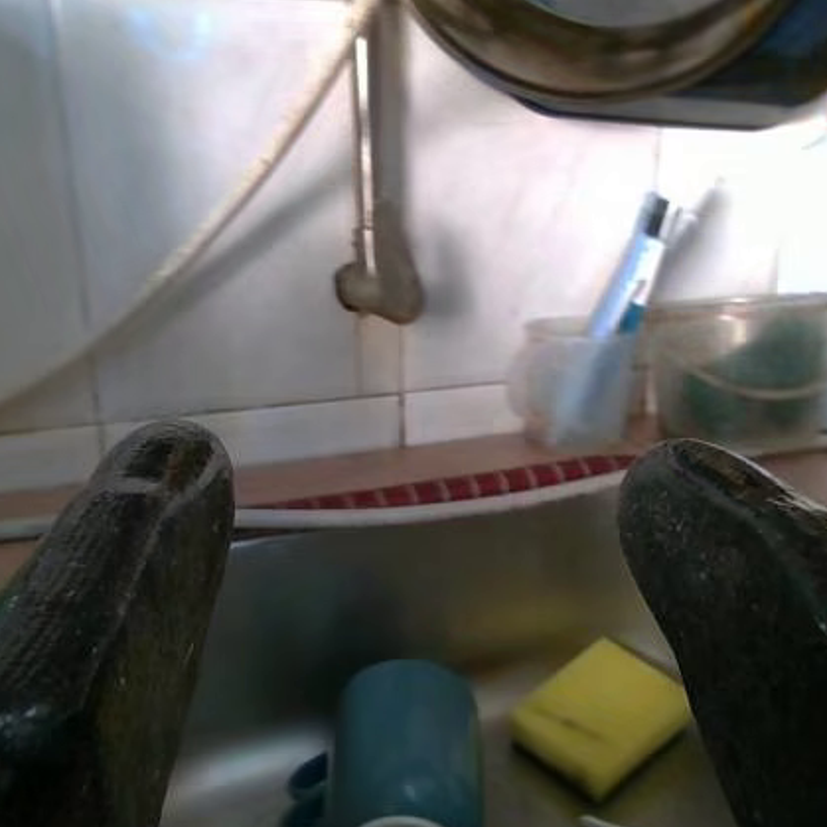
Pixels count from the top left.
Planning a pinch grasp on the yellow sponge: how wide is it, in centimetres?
About 6.8 cm.
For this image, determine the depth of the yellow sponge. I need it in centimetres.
About 45.0 cm.
